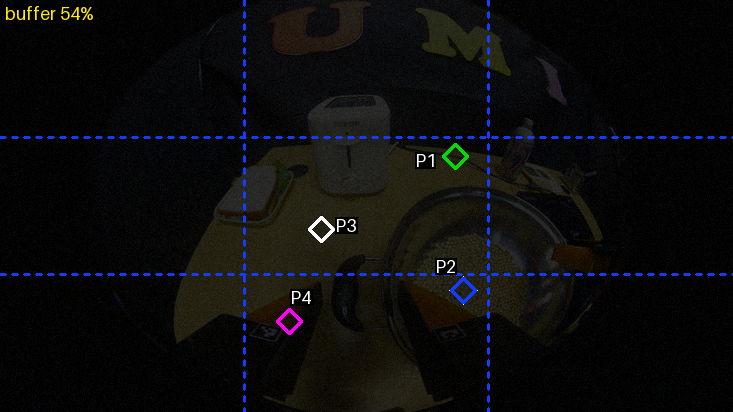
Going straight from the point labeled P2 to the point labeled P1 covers 35.6 centimetres.
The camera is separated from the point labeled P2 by 17.8 centimetres.
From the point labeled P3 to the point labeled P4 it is 18.1 centimetres.
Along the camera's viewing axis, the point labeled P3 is 25.8 centimetres out.
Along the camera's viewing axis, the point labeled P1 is 39.8 centimetres out.
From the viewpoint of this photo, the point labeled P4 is 8.2 centimetres away.
